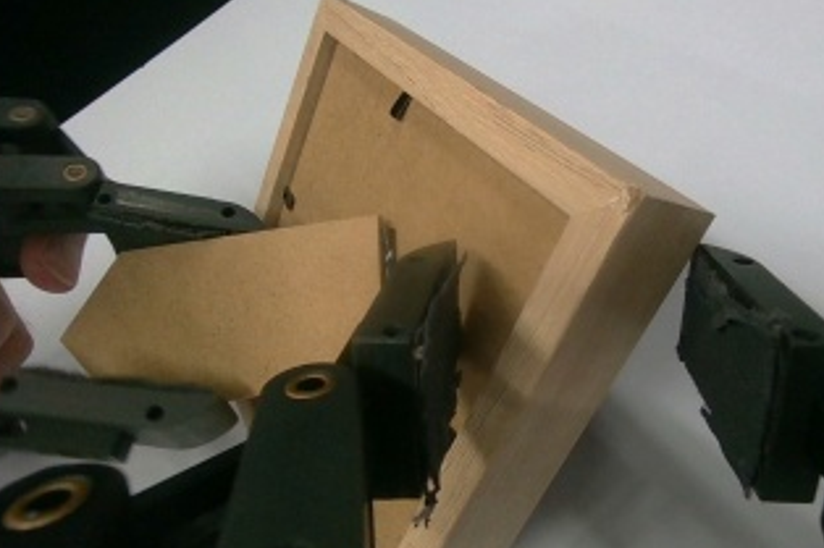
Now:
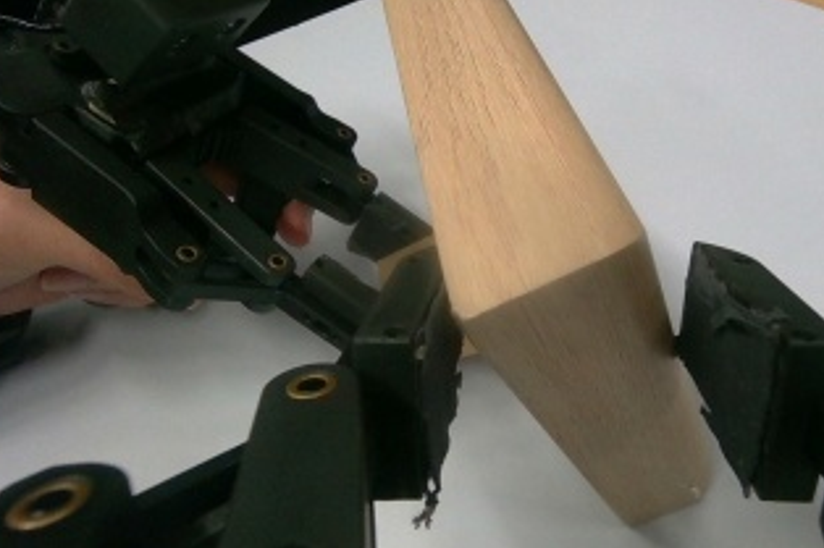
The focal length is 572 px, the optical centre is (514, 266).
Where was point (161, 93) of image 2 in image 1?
out of view
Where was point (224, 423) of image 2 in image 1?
hidden
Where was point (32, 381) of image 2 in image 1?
out of view
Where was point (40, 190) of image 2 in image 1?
out of view
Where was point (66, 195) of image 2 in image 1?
out of view
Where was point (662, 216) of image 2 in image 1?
hidden
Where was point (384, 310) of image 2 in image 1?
on the gripper
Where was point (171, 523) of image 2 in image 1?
on the gripper
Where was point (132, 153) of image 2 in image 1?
out of view
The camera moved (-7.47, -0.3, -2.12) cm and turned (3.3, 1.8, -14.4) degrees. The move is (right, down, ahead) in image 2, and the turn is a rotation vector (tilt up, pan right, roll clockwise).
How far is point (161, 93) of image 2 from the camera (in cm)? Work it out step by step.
In image 1: out of view, so can't triangulate
Depth by eye ≈ 16.9 cm
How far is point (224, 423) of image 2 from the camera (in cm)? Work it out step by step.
In image 1: hidden, so can't triangulate
Depth by eye ≈ 21.0 cm
